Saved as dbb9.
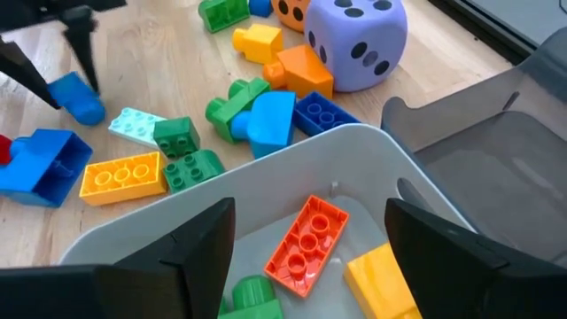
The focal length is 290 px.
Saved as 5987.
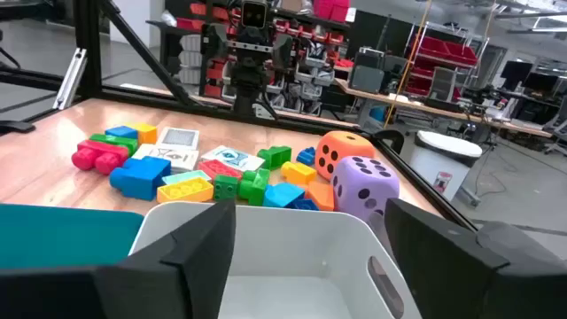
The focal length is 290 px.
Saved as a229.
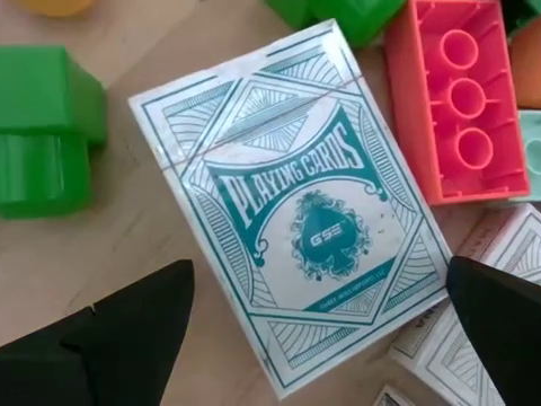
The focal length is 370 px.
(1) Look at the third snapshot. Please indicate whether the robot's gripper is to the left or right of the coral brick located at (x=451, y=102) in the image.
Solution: left
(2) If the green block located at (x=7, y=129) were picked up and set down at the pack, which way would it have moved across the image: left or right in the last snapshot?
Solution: right
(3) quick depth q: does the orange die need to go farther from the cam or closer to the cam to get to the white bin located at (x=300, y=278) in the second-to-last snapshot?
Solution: closer
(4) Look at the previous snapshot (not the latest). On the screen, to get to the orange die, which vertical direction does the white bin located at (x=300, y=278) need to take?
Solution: up
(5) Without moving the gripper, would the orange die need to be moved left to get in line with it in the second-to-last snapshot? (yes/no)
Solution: yes
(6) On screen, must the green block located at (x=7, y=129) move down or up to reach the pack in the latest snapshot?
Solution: down
